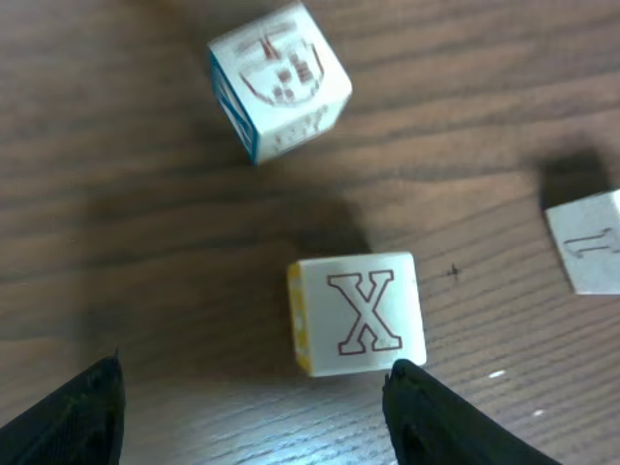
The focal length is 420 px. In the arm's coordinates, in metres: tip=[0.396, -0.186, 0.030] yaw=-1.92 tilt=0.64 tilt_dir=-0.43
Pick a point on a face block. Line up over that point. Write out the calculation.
Face block: at (607, 226)
Where the gripper would land: (245, 361)
Offset right in the image ≈ 0.103 m
Offset up in the image ≈ 0.041 m
Image right, in the arm's axes = (cos(yaw), sin(yaw)) = (cos(-1.92), sin(-1.92)) = (-0.342, -0.940)
Image up, in the arm's axes = (-sin(yaw), cos(yaw)) = (0.940, -0.342)
Move = offset right × image right + offset up × image up = 0.103 × (-0.342, -0.940) + 0.041 × (0.940, -0.342) = (0.003, -0.111) m
New position = tip + move = (0.396, -0.186) + (0.003, -0.111) = (0.399, -0.297) m
Length of the move = √(0.003² + (-0.111)²) = 0.111 m
Lined up before moving (within 0.02 m)? 0.111 ≥ 0.02, so no
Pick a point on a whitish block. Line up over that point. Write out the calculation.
Whitish block: at (354, 299)
Where the gripper would land: (245, 361)
Offset right in the image ≈ 0.026 m
Offset up in the image ≈ 0.019 m
Image right, in the arm's axes = (cos(yaw), sin(yaw)) = (cos(-1.92), sin(-1.92)) = (-0.342, -0.940)
Image up, in the arm's axes = (-sin(yaw), cos(yaw)) = (0.940, -0.342)
Move = offset right × image right + offset up × image up = 0.026 × (-0.342, -0.940) + 0.019 × (0.940, -0.342) = (0.009, -0.031) m
New position = tip + move = (0.396, -0.186) + (0.009, -0.031) = (0.405, -0.217) m
Length of the move = √(0.009² + (-0.031)²) = 0.032 m
Lined up before moving (within 0.02 m)? 0.032 ≥ 0.02, so no
